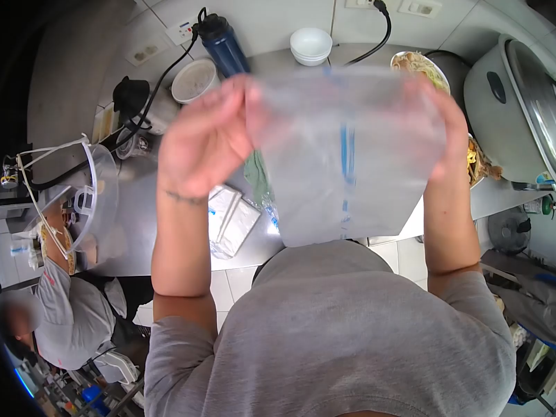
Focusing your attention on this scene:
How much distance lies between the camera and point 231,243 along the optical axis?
53.2 cm

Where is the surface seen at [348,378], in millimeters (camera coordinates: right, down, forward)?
(52, 139, 125)

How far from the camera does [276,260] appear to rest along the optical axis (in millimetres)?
366

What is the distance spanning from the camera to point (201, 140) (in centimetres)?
15.7

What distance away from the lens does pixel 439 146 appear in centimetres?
11.9

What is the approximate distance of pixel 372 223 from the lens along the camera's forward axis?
9.49 inches

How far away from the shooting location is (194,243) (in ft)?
0.762

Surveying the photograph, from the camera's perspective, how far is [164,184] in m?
0.180

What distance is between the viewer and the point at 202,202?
0.693 feet

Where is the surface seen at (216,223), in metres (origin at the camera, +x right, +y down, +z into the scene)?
(-0.155, 0.036, 0.518)

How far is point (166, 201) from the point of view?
19.4 centimetres

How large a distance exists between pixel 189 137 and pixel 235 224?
39.4 centimetres

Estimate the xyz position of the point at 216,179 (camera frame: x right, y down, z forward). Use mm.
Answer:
(-56, -26, 189)
